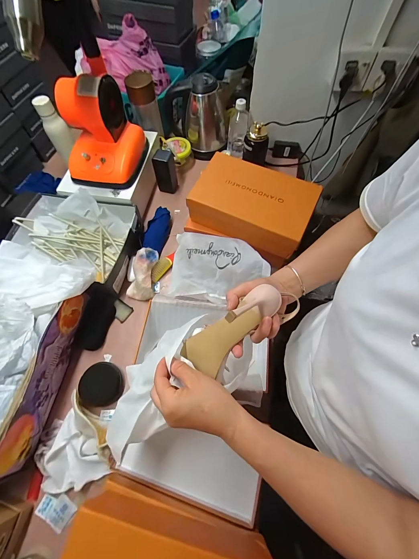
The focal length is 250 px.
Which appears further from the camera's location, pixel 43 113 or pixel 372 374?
pixel 43 113

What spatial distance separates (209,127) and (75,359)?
2.695 feet

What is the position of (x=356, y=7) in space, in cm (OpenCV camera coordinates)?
(32.0, -58.9, 53.9)

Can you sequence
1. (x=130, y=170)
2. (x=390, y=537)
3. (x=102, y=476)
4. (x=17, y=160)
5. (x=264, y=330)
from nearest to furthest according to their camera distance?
1. (x=390, y=537)
2. (x=264, y=330)
3. (x=102, y=476)
4. (x=130, y=170)
5. (x=17, y=160)

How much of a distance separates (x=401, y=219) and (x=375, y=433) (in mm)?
211

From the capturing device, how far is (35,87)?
79.6cm

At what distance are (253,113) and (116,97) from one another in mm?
418

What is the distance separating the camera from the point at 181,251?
65.2 cm

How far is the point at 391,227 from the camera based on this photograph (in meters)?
0.26

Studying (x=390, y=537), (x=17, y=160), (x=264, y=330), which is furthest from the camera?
(x=17, y=160)

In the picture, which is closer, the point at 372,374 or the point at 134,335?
the point at 372,374

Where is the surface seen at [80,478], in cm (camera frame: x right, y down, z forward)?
(-25.7, 39.7, 49.5)

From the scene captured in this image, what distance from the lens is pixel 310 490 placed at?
0.25 metres

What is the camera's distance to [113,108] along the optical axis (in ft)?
2.21

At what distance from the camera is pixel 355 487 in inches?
10.37

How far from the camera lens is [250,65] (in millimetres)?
878

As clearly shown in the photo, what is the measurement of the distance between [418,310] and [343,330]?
0.09 metres

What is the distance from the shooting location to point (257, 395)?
491 mm

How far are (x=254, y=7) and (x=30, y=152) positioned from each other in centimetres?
105.2

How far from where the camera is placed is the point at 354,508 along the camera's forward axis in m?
0.25

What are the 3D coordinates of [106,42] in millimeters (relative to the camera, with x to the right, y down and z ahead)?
(-327, -755, 791)

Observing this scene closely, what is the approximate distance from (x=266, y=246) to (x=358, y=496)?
47.5cm

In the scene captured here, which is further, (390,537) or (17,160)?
(17,160)
